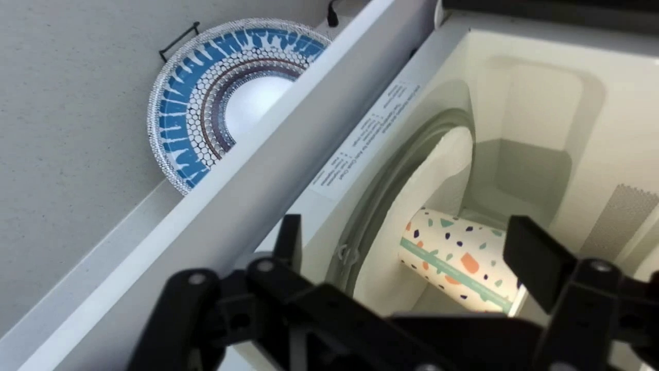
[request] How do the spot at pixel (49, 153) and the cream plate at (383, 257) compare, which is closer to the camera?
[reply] cream plate at (383, 257)
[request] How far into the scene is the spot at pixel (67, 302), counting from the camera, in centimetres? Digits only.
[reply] 68.5
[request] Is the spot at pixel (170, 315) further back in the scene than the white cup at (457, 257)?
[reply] No
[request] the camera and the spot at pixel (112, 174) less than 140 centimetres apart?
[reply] Yes
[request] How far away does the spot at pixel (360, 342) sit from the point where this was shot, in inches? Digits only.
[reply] 3.1
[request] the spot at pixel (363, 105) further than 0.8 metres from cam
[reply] No
